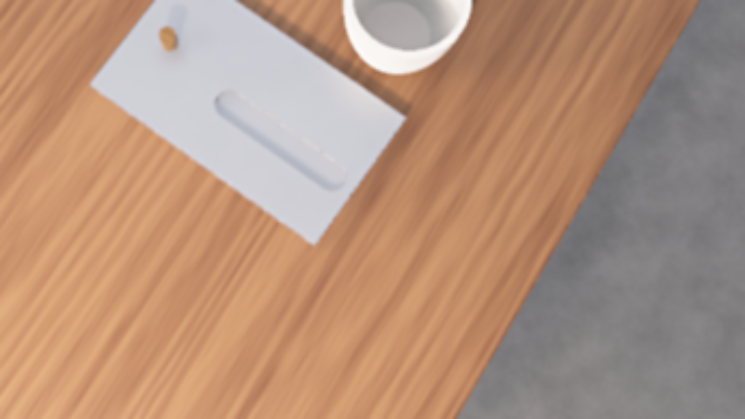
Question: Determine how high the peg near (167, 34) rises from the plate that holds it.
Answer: ~2 centimeters.

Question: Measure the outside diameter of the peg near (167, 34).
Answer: ~1 centimeter.

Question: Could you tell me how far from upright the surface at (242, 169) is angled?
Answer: ~90°.

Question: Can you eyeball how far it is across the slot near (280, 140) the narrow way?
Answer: ~2 centimeters.

